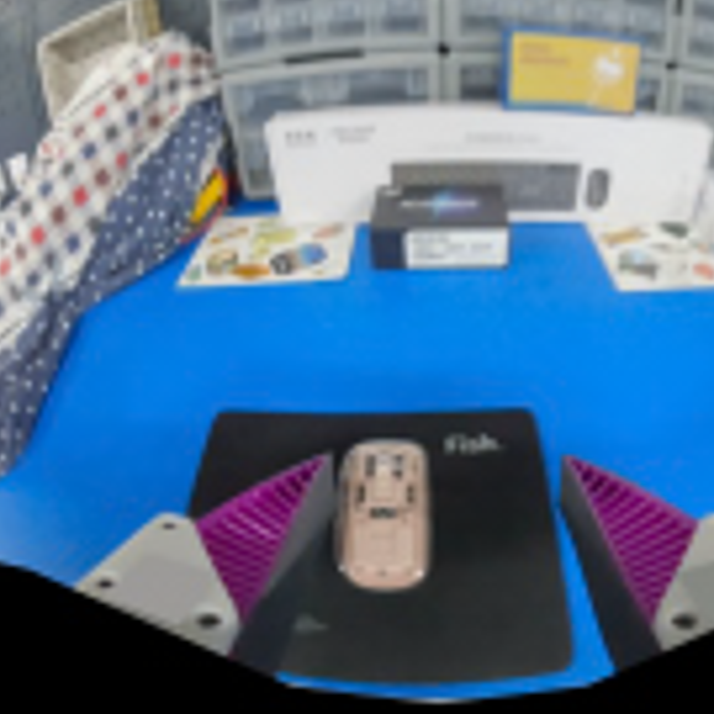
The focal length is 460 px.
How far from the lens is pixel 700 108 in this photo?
1.329 feet

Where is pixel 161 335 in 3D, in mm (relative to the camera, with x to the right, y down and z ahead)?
(-214, -16, 472)

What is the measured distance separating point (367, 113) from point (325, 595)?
18.18 inches

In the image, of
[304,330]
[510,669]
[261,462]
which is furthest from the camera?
[304,330]

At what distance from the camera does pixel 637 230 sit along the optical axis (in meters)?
0.477

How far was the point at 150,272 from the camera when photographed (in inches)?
22.03

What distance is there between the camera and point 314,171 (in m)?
0.515

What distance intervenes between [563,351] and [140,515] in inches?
15.15

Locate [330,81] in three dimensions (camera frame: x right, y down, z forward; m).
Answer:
(-0.044, -0.325, 0.488)

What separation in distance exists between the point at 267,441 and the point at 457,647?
0.681ft

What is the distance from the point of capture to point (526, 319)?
41.0 centimetres

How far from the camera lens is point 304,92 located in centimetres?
50.3

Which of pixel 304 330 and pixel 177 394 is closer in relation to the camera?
pixel 177 394

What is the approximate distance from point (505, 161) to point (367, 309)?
8.98 inches

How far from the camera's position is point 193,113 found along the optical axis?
1.724 ft

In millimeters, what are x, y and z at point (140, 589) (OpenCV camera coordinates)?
(-49, 51, 81)

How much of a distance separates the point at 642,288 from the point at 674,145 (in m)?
0.186

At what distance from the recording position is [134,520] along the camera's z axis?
1.064 feet

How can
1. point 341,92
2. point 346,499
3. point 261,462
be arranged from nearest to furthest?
point 346,499 → point 261,462 → point 341,92

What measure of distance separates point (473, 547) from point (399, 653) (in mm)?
87

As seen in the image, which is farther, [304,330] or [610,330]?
[304,330]

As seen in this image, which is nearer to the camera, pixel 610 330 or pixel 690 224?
pixel 610 330

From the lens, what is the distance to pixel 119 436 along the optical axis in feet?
1.264
